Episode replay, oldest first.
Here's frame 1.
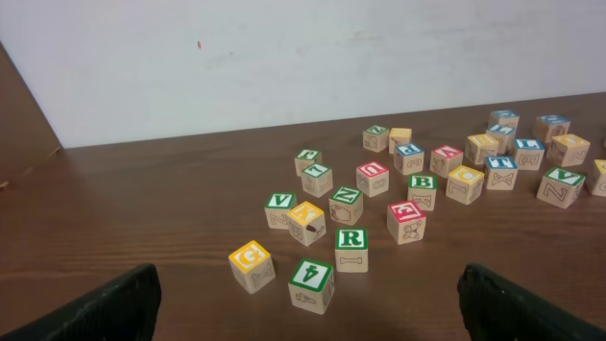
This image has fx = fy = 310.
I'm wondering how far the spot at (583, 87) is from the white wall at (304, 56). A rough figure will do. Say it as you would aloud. Fifty-two centimetres.
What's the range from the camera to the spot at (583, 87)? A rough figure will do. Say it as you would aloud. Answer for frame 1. Fifty-seven centimetres.
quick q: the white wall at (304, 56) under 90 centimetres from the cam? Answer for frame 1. Yes.
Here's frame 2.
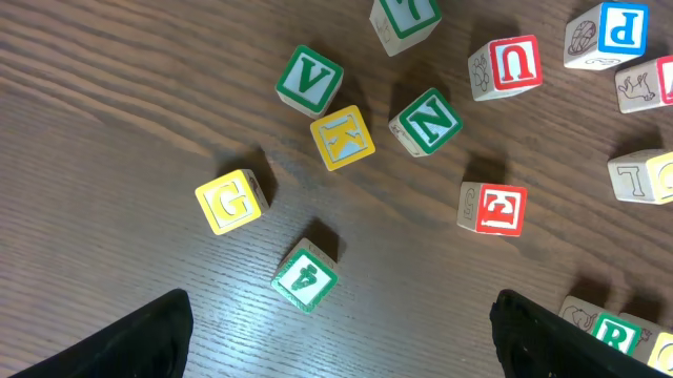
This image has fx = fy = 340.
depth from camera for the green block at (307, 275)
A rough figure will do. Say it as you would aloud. Twenty centimetres.
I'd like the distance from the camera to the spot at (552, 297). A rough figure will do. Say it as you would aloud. Twenty-four centimetres.
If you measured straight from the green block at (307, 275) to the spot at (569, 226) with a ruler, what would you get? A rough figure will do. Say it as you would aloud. Nineteen centimetres.
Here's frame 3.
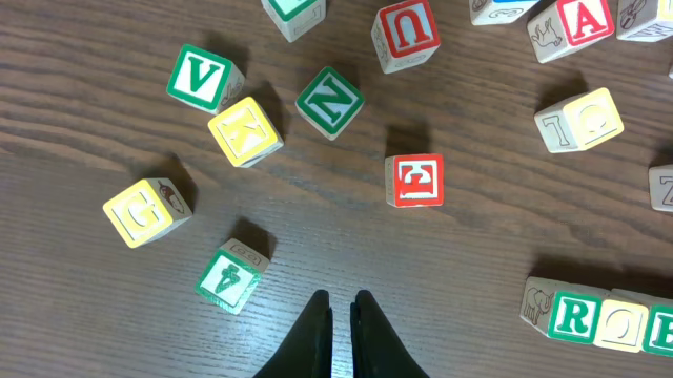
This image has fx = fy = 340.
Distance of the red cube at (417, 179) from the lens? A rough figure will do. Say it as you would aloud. Twenty centimetres.
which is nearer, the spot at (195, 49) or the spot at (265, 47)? The spot at (195, 49).
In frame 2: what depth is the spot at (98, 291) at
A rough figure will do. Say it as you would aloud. Twenty-three centimetres.
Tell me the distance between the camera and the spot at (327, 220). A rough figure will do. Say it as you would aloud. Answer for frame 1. Thirty-six centimetres.
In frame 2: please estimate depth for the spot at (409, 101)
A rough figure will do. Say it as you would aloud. Twenty-three centimetres.
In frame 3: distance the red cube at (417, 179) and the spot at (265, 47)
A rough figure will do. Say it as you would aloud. Thirteen centimetres.
